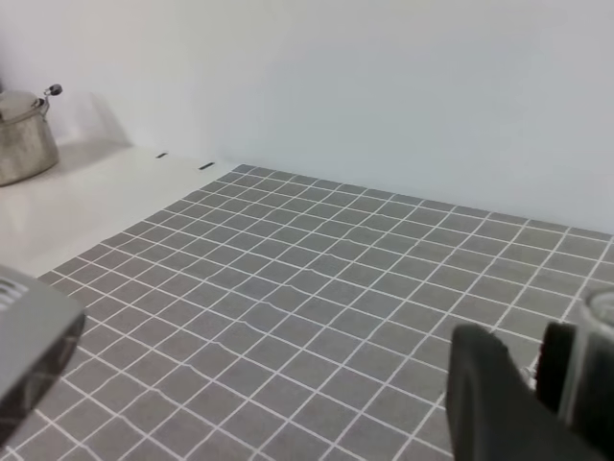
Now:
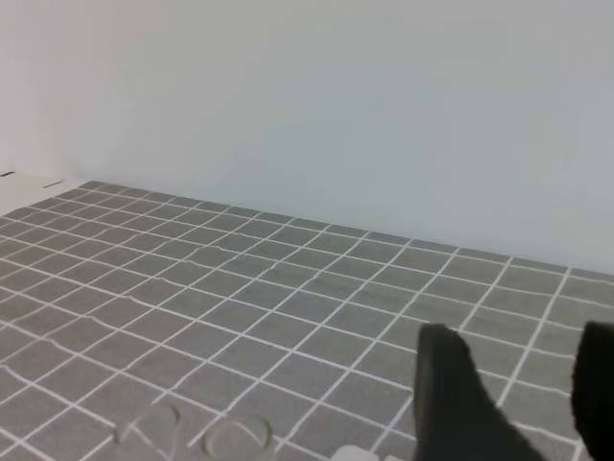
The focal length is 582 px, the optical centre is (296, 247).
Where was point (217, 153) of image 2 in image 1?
[356, 145]
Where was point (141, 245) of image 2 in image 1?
[304, 225]
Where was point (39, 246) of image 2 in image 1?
[224, 226]
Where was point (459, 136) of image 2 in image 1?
[573, 139]
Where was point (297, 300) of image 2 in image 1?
[443, 272]
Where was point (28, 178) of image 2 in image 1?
[185, 161]
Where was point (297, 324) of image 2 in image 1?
[447, 292]
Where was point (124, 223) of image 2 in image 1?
[283, 204]
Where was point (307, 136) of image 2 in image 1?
[438, 135]
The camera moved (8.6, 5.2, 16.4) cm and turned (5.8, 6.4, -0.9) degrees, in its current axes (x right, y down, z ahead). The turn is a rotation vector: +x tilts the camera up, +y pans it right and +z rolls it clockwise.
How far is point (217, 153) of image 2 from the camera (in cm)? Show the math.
Match in image 1: (356, 145)
Lens distortion: small
With the camera's turn undone = (356, 145) rotated by (-5.8, -6.4, 0.9) degrees = (291, 206)
Parallax in x = 291 - 217 = 74 px
Pixels from centre = 291 - 296 = -5 px
Depth = (focal length * move right - pixels from centre * move ahead) / parallax = (582 * 8.6 - (-5) * 16.4) / 74 = (5005.2 - (-82)) / 74 = 5087.2 / 74 = 68.7 cm
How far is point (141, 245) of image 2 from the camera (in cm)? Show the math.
Match in image 1: (304, 225)
Lens distortion: small
With the camera's turn undone = (304, 225) rotated by (-5.8, -6.4, 0.9) degrees = (239, 284)
Parallax in x = 239 - 141 = 98 px
Pixels from centre = 239 - 296 = -57 px
Depth = (focal length * move right - pixels from centre * move ahead) / parallax = (582 * 8.6 - (-57) * 16.4) / 98 = (5005.2 - (-934.8)) / 98 = 5940 / 98 = 60.6 cm
